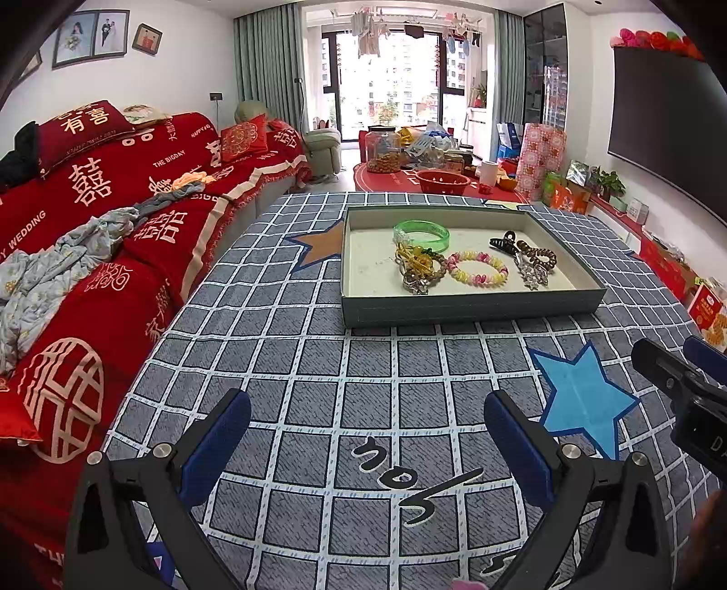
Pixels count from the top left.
### the depth at the shallow grey-green tray at 472,310? Roughly is fine.
235mm.

### What is the depth value of the surface at 505,247? Roughly is fine.
334mm.

### Give me the depth of the black hair clip at 503,243. Roughly is fine.
334mm.

### Say whether the surface at 551,218 is located less than 1000mm from the camera that shot this. Write 1 for yes and 0 for no.
1

### Quick one: depth of the red-covered sofa at 140,268? Roughly is fine.
630mm.

### How far into the scene is the surface at 365,413, counting from the camera? Roughly is fine.
184mm.

